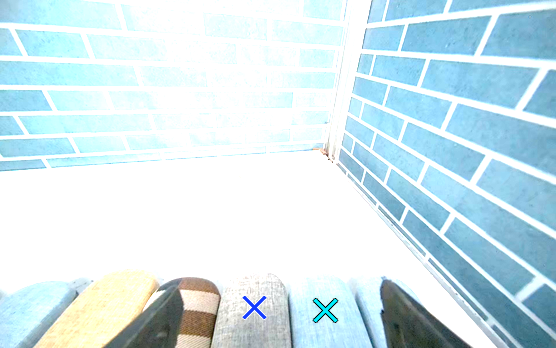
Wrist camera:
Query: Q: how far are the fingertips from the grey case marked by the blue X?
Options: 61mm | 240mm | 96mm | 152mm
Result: 96mm
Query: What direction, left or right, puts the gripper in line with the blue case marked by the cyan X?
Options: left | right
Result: right
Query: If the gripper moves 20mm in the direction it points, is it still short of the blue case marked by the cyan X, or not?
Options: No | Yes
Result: Yes
